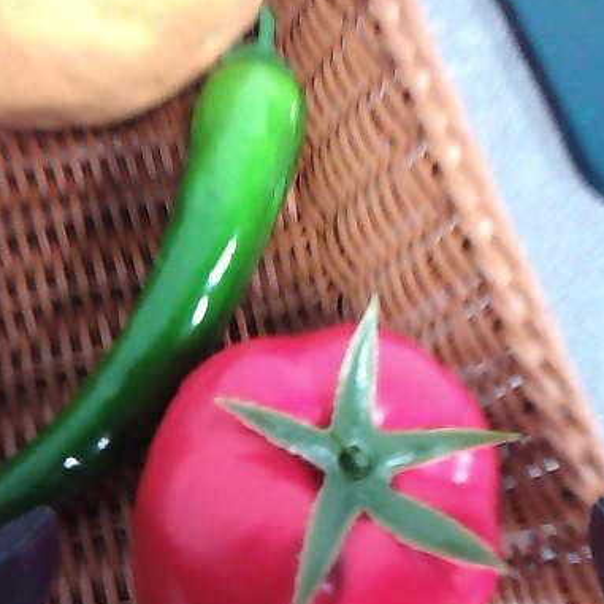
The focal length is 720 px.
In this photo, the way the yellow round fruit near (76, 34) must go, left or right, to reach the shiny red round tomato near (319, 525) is right.
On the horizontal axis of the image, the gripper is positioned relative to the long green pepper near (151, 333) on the right.
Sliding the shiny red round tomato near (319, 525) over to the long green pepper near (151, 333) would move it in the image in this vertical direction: up.
